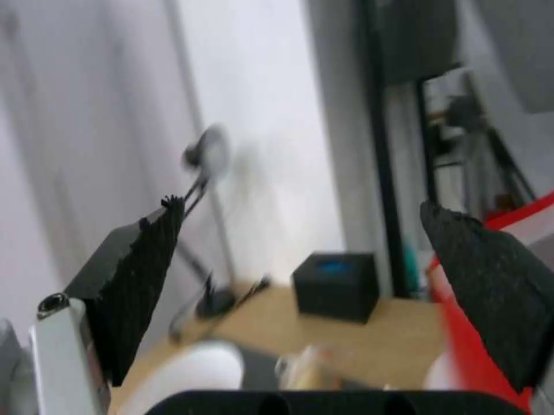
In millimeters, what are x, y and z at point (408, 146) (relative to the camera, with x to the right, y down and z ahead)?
(542, -186, 1162)

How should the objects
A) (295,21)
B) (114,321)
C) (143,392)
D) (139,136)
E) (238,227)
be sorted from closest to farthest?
(114,321) < (143,392) < (295,21) < (238,227) < (139,136)

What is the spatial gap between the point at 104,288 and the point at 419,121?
1.302 m

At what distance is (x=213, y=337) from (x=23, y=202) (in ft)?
2.405

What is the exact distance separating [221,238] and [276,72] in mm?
565

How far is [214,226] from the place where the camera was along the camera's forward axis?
44.98 inches

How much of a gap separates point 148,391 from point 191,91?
837 millimetres

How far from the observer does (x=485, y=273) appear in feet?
0.278

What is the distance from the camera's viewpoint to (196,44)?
1.018 meters

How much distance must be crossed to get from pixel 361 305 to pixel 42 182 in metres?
1.122

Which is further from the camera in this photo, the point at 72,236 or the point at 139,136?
the point at 139,136

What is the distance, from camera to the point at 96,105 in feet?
3.819

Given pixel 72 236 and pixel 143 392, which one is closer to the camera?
pixel 143 392

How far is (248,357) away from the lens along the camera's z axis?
0.706 metres

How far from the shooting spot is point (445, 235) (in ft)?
0.339

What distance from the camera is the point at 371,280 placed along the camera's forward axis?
2.356 ft

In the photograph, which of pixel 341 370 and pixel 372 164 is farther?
pixel 372 164

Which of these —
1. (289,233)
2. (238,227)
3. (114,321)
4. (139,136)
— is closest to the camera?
(114,321)

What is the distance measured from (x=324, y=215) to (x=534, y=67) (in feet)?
4.346

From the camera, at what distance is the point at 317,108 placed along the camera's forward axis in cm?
76.7

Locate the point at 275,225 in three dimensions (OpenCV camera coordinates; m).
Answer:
(-0.008, 0.050, 0.973)

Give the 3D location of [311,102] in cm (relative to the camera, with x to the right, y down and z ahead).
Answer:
(9.2, -21.5, 77.5)

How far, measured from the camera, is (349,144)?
2.805ft
